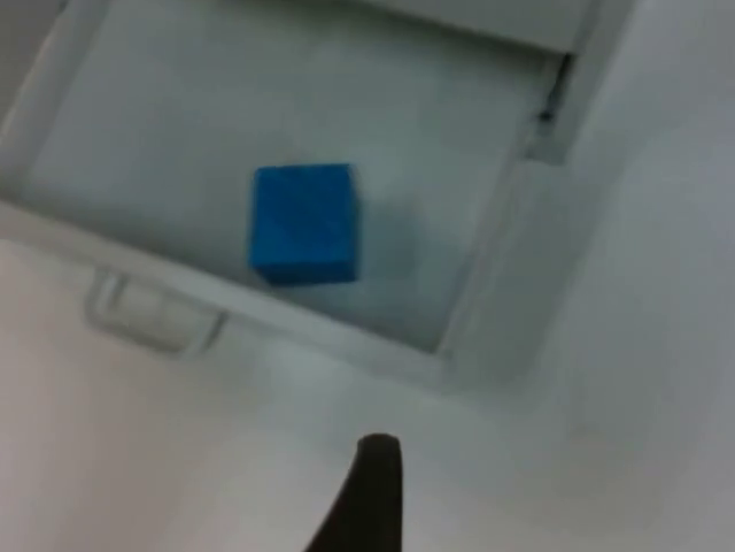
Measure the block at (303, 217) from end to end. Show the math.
Physical size: about 6.6 cm
Opposite edges: (303, 166), (303, 285)
Size in pixels = 285 - 166 = 119 px
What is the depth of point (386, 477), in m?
0.099
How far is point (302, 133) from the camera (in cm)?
42.9
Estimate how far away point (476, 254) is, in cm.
39.4
